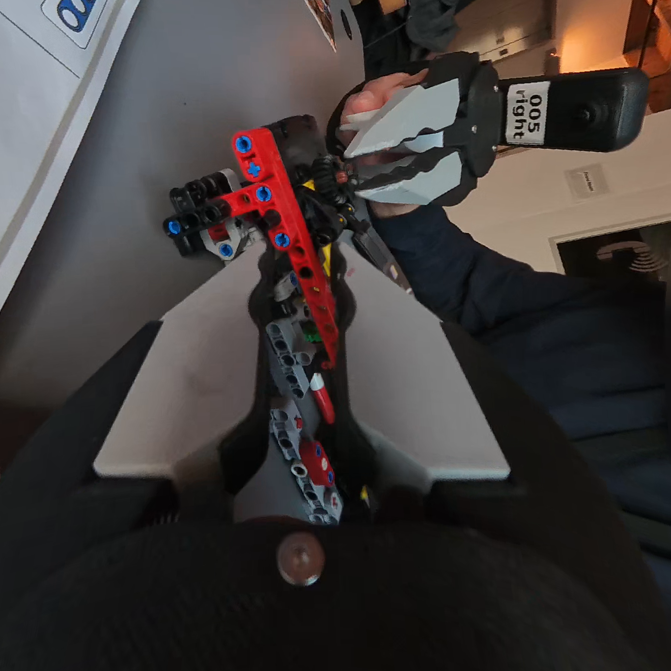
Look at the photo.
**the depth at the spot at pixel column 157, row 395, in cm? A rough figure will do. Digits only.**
8

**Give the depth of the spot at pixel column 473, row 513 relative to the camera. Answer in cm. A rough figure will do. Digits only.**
6

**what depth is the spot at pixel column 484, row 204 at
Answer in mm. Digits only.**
2960

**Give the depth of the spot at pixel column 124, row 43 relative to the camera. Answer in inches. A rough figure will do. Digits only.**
5

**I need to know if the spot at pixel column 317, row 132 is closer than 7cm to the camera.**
Nope.

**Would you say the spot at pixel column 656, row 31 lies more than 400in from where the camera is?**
Nope.

